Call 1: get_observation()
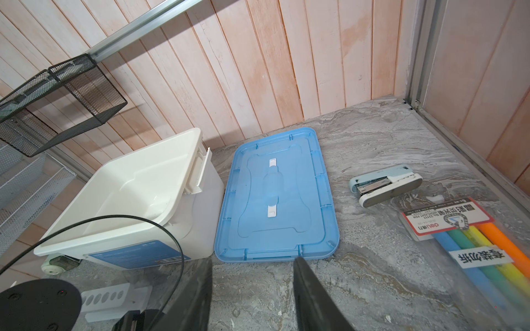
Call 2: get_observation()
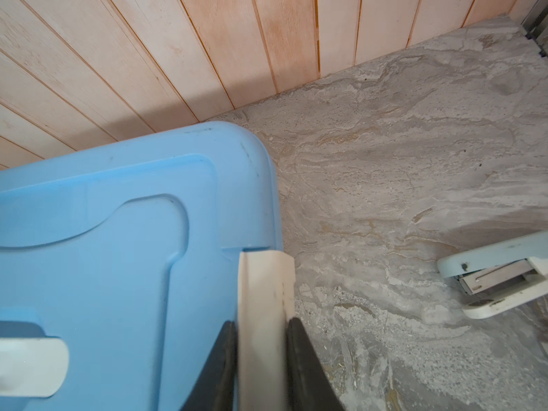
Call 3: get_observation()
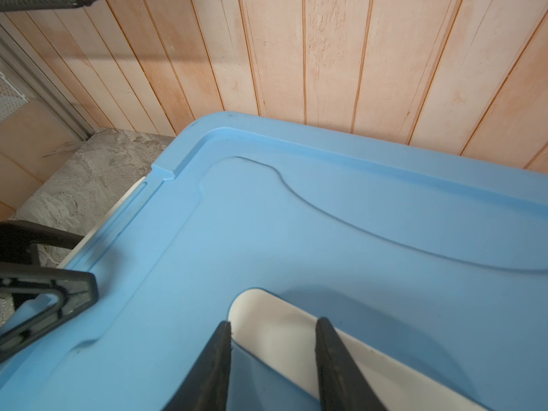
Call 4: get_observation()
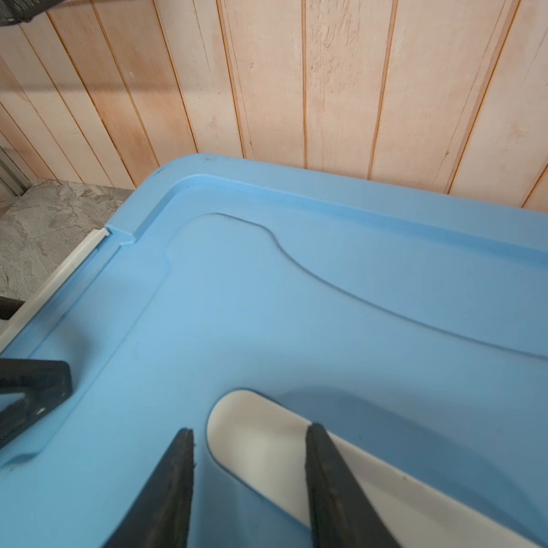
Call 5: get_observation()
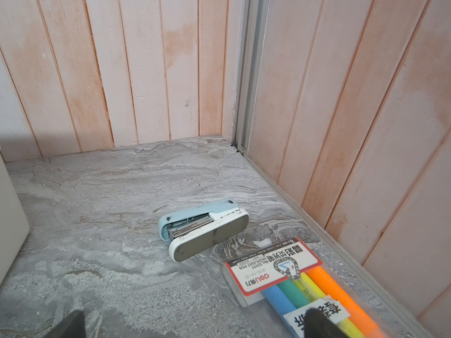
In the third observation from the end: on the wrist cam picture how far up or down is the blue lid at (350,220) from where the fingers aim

Up by 24 millimetres

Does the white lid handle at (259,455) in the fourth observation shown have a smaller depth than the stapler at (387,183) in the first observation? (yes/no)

Yes

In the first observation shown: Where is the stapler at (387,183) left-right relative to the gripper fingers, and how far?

Right by 244 millimetres

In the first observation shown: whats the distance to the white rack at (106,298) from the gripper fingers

~440 millimetres

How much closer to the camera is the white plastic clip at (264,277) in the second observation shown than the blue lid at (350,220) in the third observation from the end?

26 millimetres

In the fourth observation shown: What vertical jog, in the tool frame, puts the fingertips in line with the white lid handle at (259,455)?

Down by 2 millimetres

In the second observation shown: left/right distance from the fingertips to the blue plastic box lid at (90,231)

Left by 101 millimetres

